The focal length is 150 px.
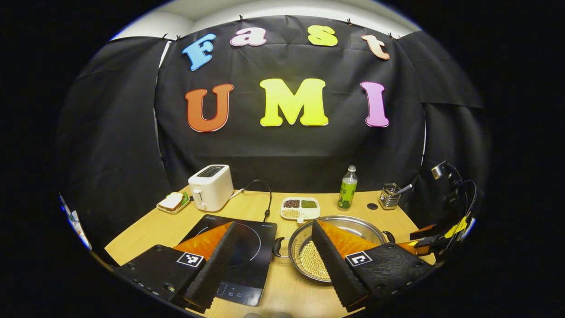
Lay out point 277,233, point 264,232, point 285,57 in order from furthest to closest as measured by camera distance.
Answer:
1. point 285,57
2. point 277,233
3. point 264,232

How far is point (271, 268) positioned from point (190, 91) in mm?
1013

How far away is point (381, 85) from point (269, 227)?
0.954 meters

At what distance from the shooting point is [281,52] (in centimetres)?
62.2

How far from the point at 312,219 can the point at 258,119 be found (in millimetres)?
568

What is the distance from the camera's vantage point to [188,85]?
0.654m

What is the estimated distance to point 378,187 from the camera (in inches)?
29.37

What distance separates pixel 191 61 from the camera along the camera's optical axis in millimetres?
613

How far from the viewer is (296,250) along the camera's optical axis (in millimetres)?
313

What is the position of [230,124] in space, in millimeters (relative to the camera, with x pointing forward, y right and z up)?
(715, -270, 204)

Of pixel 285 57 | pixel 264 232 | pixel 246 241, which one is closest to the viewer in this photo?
pixel 246 241

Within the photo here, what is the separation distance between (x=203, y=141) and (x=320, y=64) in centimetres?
81.1

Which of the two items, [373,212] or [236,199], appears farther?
[236,199]

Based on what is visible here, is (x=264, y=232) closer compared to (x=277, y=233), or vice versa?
(x=264, y=232)

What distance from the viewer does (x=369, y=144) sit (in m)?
0.696

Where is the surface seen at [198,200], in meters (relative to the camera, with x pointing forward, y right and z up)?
(0.496, -0.332, -0.188)

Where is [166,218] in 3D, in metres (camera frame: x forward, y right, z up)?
(0.415, -0.471, -0.278)

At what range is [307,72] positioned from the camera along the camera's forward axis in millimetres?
649

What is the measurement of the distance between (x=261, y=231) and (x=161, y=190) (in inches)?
31.10

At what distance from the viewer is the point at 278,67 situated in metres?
0.647

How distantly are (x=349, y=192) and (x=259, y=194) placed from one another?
0.412 meters

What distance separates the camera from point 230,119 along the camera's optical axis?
0.709 metres

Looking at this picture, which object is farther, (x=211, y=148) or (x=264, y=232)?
(x=211, y=148)
